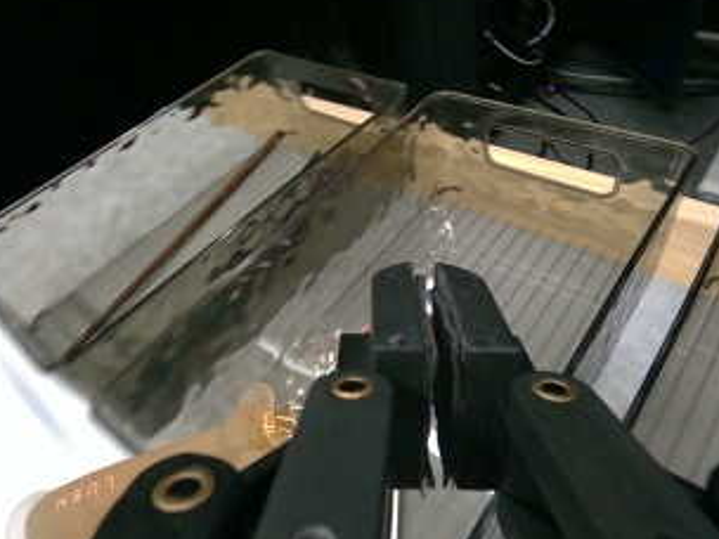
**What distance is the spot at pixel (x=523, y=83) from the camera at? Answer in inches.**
around 57.7 inches

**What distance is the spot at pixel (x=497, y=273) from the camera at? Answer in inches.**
around 12.2 inches

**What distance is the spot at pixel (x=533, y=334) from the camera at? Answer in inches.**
around 10.9 inches

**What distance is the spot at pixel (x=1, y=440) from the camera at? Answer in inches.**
around 11.9 inches

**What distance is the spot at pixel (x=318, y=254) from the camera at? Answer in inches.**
around 12.1 inches

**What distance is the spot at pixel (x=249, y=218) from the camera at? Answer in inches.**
around 10.7 inches

